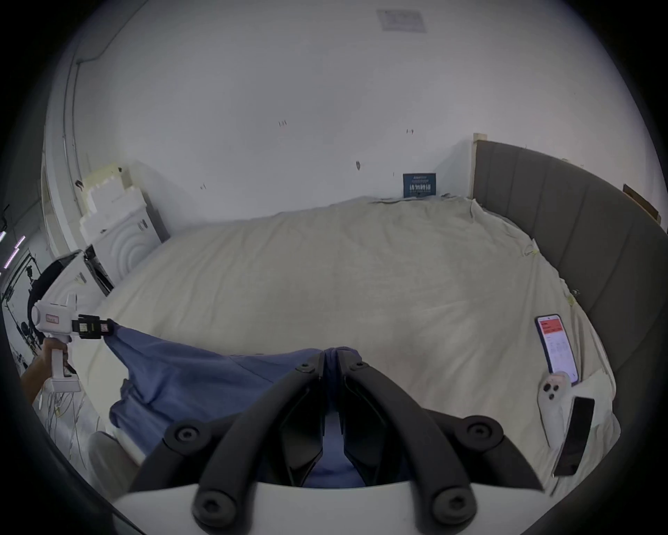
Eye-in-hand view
Query: Estimate the real-world distance between the surface at (x=371, y=159) and the surface at (x=195, y=207).
Result: I get 1.194 meters.
Query: please estimate depth for the surface at (x=261, y=170)
Result: The surface at (x=261, y=170) sits about 0.951 meters away.
Query: Find the distance between the surface at (x=202, y=270) and the camera.
Result: Somewhere near 0.633 meters.
Query: Please report the distance between the lens and the surface at (x=429, y=383).
Result: It's roughly 0.248 meters from the lens.
